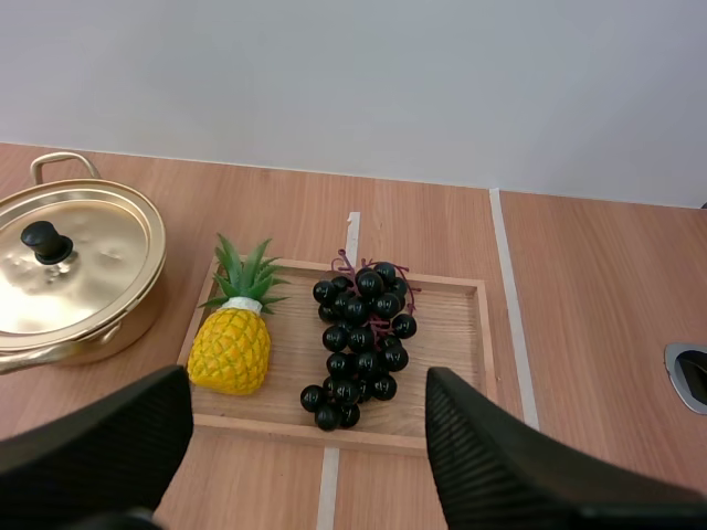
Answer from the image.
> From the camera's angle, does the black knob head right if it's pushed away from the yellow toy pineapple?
no
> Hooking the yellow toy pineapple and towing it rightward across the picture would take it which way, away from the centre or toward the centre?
toward the centre
